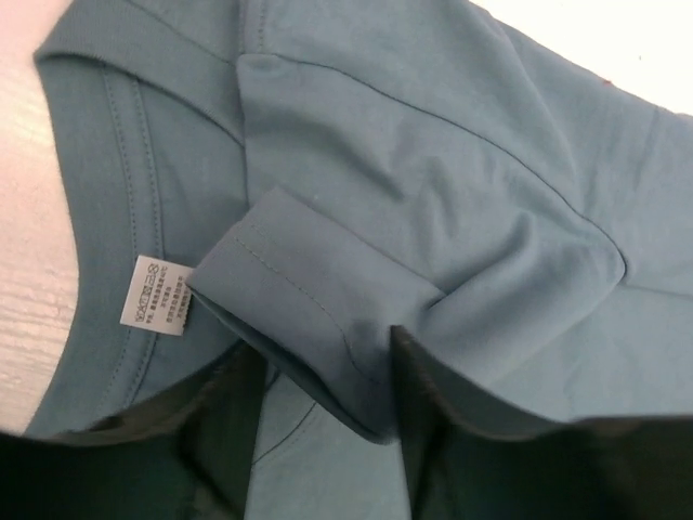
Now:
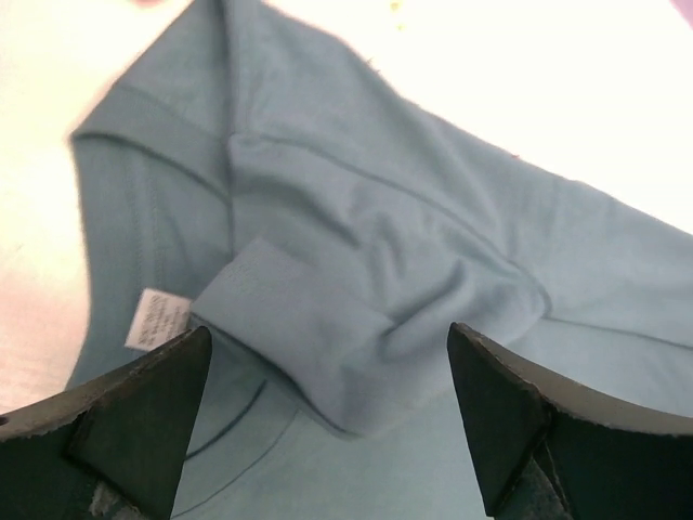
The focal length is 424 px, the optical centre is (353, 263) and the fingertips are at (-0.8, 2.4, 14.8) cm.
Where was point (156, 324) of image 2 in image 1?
[155, 298]
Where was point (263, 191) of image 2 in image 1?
[284, 129]
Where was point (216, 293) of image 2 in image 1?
[220, 262]
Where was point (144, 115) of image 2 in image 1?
[127, 27]
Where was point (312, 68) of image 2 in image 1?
out of view
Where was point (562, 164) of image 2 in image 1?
[667, 91]
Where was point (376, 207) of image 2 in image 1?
[424, 150]
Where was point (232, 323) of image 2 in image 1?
[238, 301]
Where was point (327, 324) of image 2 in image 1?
[357, 297]
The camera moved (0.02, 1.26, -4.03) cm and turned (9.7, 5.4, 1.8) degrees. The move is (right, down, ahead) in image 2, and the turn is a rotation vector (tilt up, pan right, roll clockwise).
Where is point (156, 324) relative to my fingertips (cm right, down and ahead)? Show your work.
In image 1: (155, 298)
Lens distortion: small
Without the rotation = (155, 298) rotated by (-9.7, -5.4, -1.8) degrees = (99, 383)
Disparity in y = 383 − 324 = 59 px
Pixels from centre = 383 − 263 = 120 px
Depth = (focal length × move down − pixels from centre × move ahead) / disparity = (424 × 1.26 − 120 × (-4.03)) / 59 = (534.24 − (-483.6)) / 59 = 1017.84 / 59 = 17.3 cm
Right of the camera = (x − centre x) × depth / focal length = (156 − 353) × 17.3 / 424 = -8.0 cm
Down from the camera = (y − centre y) × depth / focal length = (324 − 263) × 17.3 / 424 = 2.5 cm
From the fingertips = (right, down, depth) − fingertips = (-8.0, 2.5, 17.3) − (-0.8, 2.4, 14.8) = (-7.2, 0.1, 2.5) cm
Between the fingers? no
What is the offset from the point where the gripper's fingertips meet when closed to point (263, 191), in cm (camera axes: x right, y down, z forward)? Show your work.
In image 1: (284, 129)
Lens distortion: small
Without the rotation = (284, 129) rotated by (-9.7, -5.4, -1.8) degrees = (243, 206)
Disparity in x = 243 − 263 = -20 px
Pixels from centre = 243 − 353 = -110 px
Depth = (focal length × move right − pixels from centre × move ahead) / disparity = (424 × 0.02 − (-110) × (-4.03)) / (-20) = (8.48 − 443.3) / (-20) = -434.82 / (-20) = 21.7 cm
Right of the camera = (x − centre x) × depth / focal length = (263 − 353) × 21.7 / 424 = -4.6 cm
Down from the camera = (y − centre y) × depth / focal length = (191 − 263) × 21.7 / 424 = -3.7 cm
From the fingertips = (right, down, depth) − fingertips = (-4.6, -3.7, 21.7) − (-0.8, 2.4, 14.8) = (-3.8, -6.1, 6.9) cm
Between the fingers? no
